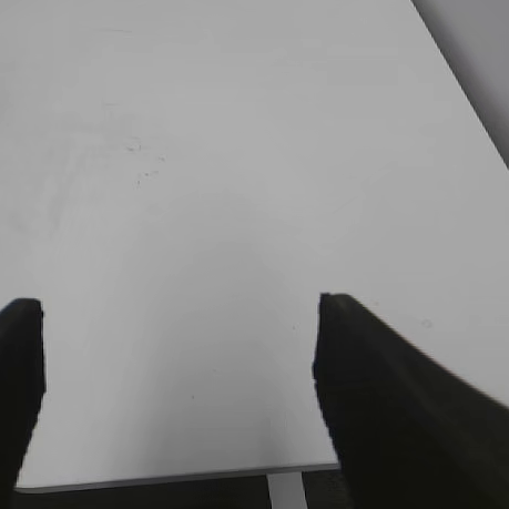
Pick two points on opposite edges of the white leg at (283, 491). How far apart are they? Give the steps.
True span ~ 2.0 cm
Edges: (270, 493), (304, 489)
Span in the image = sqrt((304 - 270)**2 + (493 - 489)**2) = 34 px
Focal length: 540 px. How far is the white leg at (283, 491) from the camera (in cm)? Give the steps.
Distance from the camera = focal length * true span / span in the image = 540 * 2.0 / 34 = 31.8 cm
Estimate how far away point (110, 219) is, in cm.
42.7
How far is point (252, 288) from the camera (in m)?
0.389
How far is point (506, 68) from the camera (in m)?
0.503
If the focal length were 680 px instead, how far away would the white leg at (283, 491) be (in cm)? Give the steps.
Distance from the camera = focal length * true span / span in the image = 680 * 2.0 / 34 = 40.0 cm
